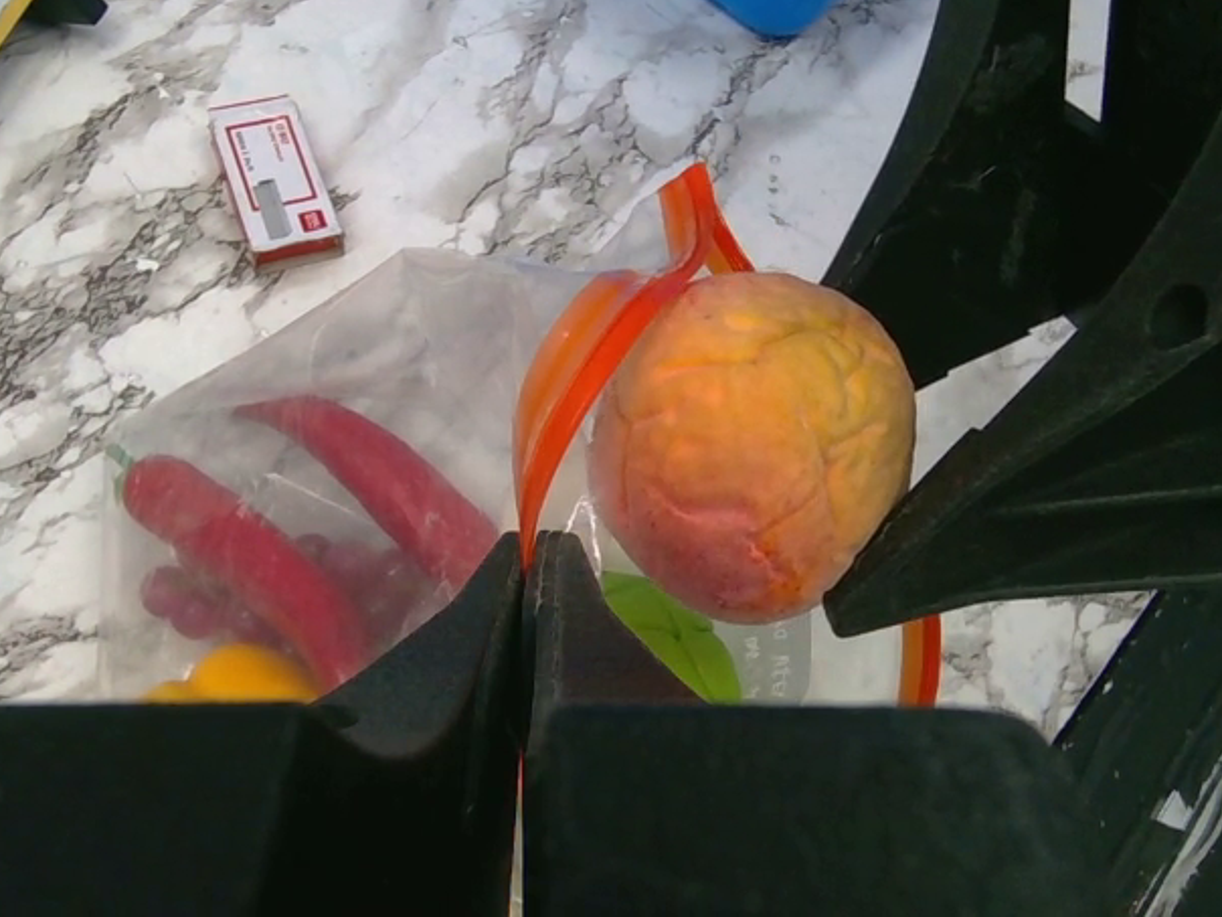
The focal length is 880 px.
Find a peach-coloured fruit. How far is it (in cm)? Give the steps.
Location: (749, 460)
Edge pixels: (652, 578), (854, 304)
Apparent size = sqrt((854 - 652)^2 + (578 - 304)^2) = 340 px
Physical size ≈ 6.0 cm
Distance = focal length * physical size / apparent size = 880 * 6.0 / 340 = 15.5 cm
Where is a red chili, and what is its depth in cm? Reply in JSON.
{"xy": [185, 507], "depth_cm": 31.2}
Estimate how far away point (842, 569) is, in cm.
15.5
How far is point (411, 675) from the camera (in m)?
0.086
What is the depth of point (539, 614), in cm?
10.7
